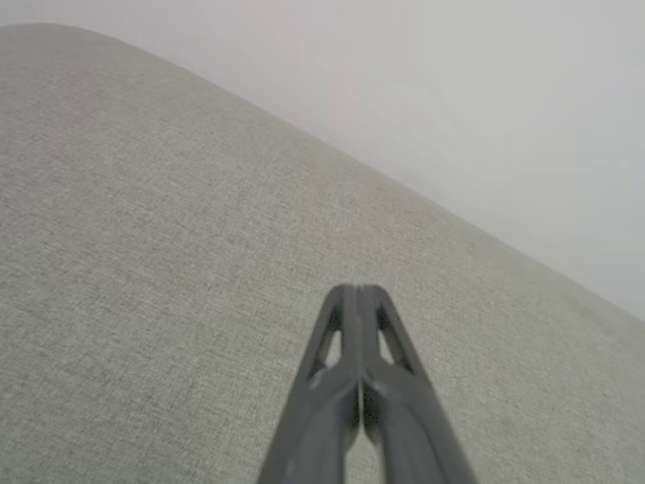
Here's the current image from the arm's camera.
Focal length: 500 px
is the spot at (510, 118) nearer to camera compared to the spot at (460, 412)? No.
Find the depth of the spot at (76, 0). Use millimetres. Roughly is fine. Roughly 647 mm.
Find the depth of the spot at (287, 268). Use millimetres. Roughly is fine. Roughly 302 mm.
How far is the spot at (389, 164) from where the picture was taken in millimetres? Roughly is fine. Roughly 684 mm.
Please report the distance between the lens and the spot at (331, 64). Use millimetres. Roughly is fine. Roughly 634 mm.
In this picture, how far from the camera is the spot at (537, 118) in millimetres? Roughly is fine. Roughly 624 mm.
